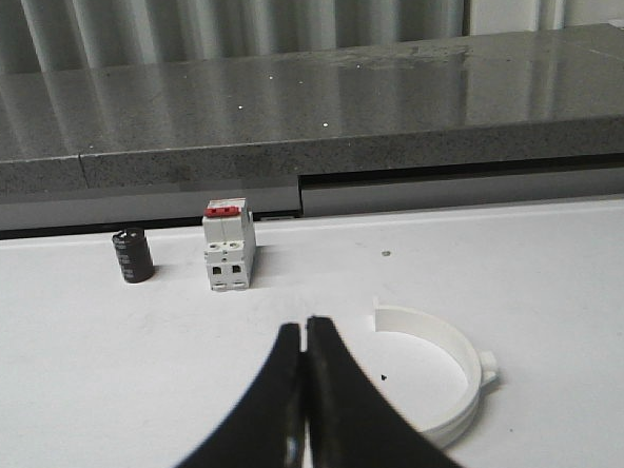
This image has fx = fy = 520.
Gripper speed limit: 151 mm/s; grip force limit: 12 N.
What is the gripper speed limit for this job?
151 mm/s
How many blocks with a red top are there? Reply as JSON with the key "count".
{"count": 1}
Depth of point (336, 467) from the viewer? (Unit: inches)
From where the picture was taken, point (336, 467) is about 2.6 in away.
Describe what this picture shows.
A white surface holds a small dark cylinder, a white block with a red top and a white curved piece, with a dark speckled slab behind them and a blurry dark gripper in the foreground.
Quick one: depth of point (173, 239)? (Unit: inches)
The camera depth at point (173, 239) is 22.5 in.
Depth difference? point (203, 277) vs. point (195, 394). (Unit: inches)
The extra depth of point (203, 277) over point (195, 394) is 5.2 in.
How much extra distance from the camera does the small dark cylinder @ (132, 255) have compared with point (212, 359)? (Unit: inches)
The distance from the camera to the small dark cylinder @ (132, 255) exceeds that to point (212, 359) by 3.5 in.
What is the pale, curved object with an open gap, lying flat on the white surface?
a white C-shaped ring
